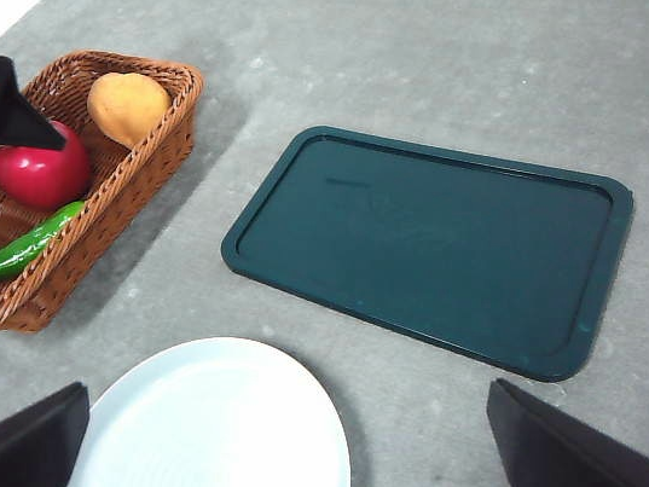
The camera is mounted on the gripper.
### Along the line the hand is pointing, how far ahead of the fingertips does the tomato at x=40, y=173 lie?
Roughly 0.359 meters.

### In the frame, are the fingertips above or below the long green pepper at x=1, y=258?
Below.

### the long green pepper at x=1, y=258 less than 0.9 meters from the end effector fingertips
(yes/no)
Yes.

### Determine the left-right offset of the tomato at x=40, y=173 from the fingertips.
0.210 meters left.

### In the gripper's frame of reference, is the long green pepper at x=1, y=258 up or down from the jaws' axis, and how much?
0.080 meters down.

